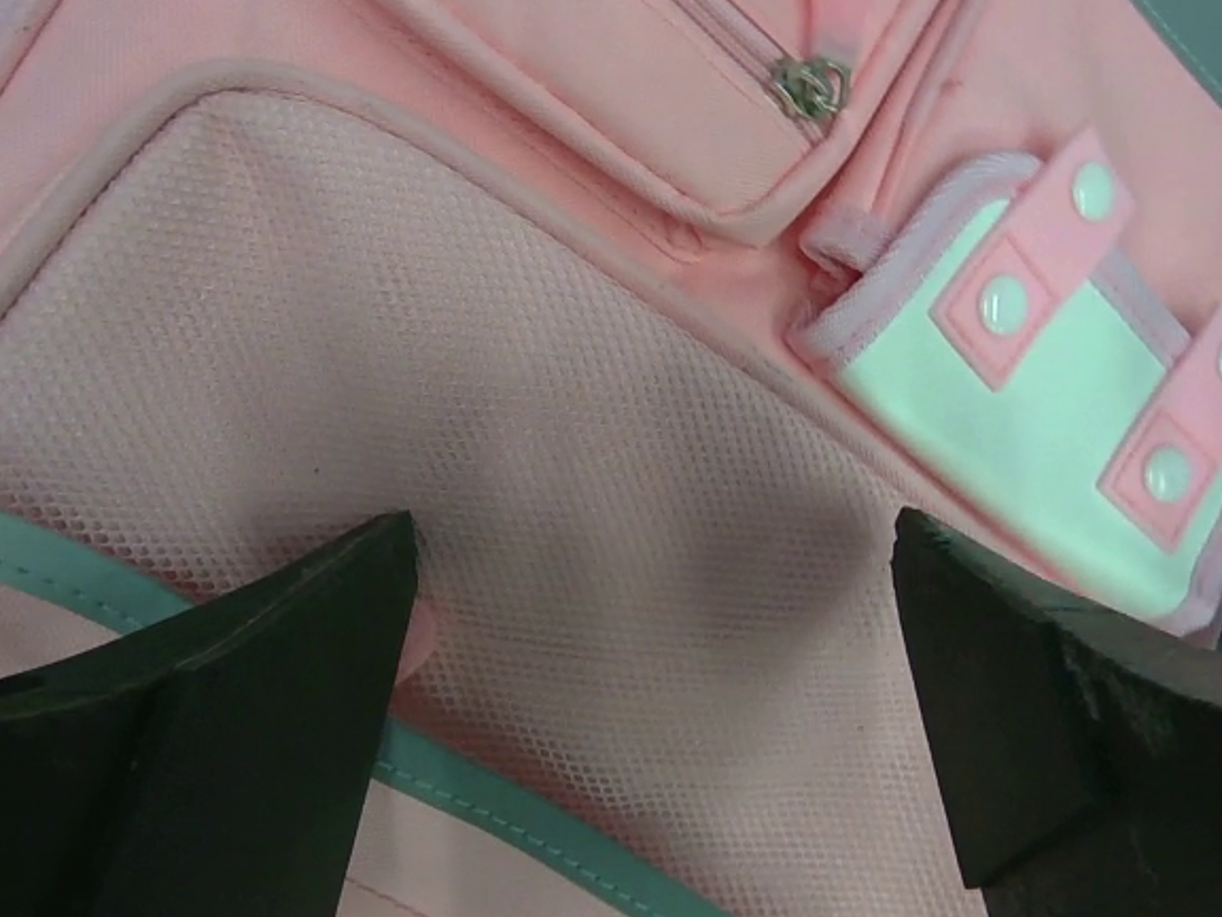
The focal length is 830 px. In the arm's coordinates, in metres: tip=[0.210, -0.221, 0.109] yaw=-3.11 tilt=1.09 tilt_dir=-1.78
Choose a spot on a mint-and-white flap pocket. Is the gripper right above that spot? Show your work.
Mint-and-white flap pocket: at (1038, 408)
Going straight down, the gripper lands at: (650, 534)
Error right in the picture ~ 0.083 m
Error up in the picture ~ 0.026 m
Picture right, in the arm's axes = (cos(yaw), sin(yaw)) = (cos(-3.11), sin(-3.11)) = (-1.000, -0.032)
Picture up, in the arm's axes = (-sin(yaw), cos(yaw)) = (0.032, -1.000)
Move = error right * picture right + error up * picture up = 0.083 * (-1.000, -0.032) + 0.026 * (0.032, -1.000) = (-0.082, -0.029) m
New position = tip + move = (0.210, -0.221) + (-0.082, -0.029) = (0.128, -0.250) m
Length of the move = sqrt((-0.082)**2 + (-0.029)**2) = 0.087 m
Lined up (within 0.02 m)? 0.087 >= 0.02, so no
